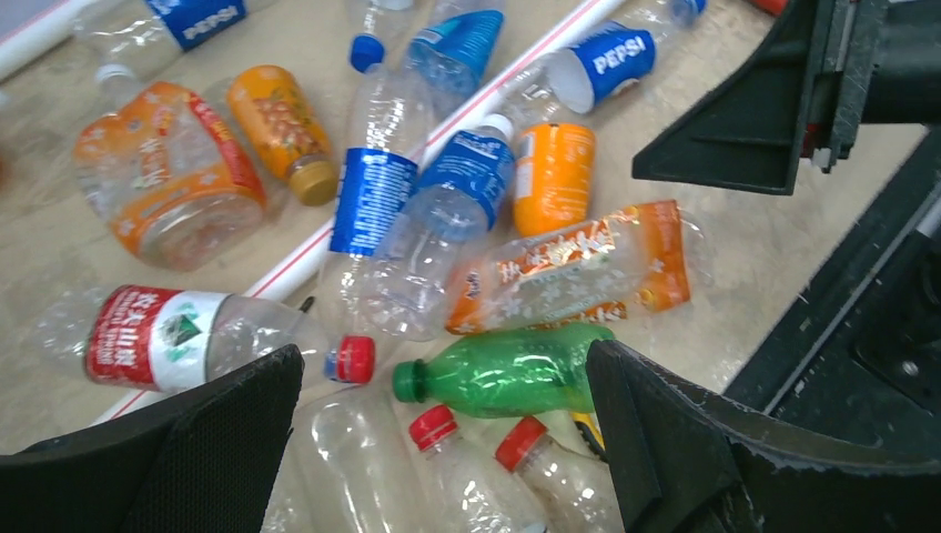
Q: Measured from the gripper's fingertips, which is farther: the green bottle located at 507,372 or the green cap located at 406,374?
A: the green cap
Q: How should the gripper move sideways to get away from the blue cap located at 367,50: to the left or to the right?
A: right
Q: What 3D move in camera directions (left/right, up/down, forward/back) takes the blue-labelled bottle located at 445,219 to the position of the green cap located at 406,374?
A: 29 mm left, then 113 mm down, then 3 mm forward
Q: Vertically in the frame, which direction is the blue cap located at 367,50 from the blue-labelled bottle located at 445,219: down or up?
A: up
